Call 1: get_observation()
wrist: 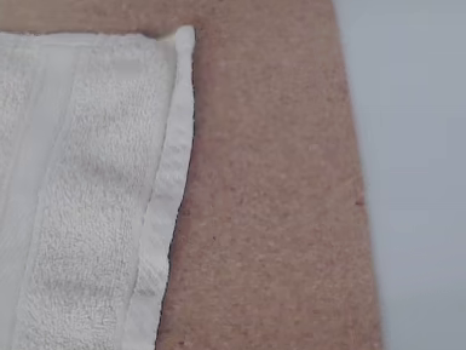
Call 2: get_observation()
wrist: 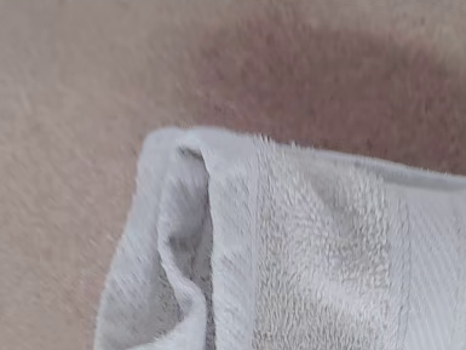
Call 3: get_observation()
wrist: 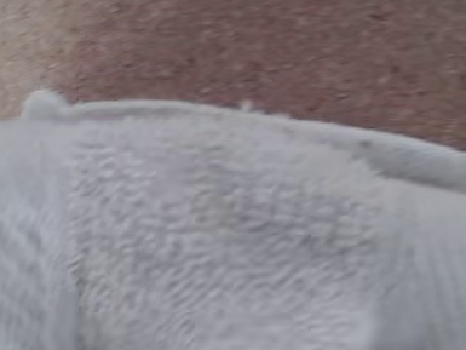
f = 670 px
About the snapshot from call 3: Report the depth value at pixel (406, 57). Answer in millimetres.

roughly 123 mm

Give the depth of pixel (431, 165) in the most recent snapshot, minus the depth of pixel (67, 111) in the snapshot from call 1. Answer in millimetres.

-210 mm

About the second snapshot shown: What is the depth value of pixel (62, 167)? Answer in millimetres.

roughly 232 mm

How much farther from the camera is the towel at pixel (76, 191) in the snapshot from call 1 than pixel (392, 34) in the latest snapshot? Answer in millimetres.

185 mm

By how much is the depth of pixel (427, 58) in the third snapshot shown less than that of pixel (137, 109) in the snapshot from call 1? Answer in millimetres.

197 mm

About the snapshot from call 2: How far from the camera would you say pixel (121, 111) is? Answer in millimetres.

roughly 228 mm

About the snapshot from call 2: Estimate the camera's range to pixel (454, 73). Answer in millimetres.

roughly 207 mm

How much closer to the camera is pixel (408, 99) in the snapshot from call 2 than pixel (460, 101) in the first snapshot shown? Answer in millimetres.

101 mm

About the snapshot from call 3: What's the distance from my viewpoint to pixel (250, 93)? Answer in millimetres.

roughly 123 mm

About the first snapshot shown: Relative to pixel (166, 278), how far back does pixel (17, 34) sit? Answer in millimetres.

roughly 61 mm

